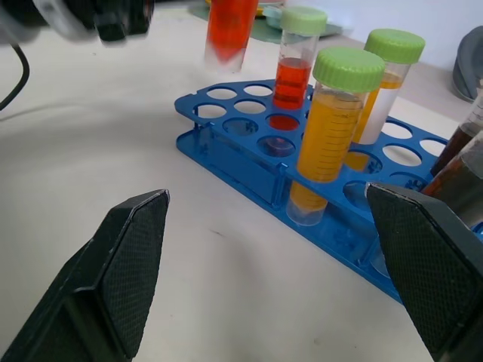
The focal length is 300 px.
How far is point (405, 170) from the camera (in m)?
0.215
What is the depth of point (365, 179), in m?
0.203
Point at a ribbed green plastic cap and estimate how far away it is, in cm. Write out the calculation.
Location: (400, 47)
Opposite edges: (367, 40), (422, 51)
Span in the image = √((422 - 367)² + (51 - 40)²) = 56 px
Real span ≈ 3.6 cm
Depth = focal length · real span / span in the image = 300 · 3.6 / 56 = 19.3 cm
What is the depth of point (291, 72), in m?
0.249
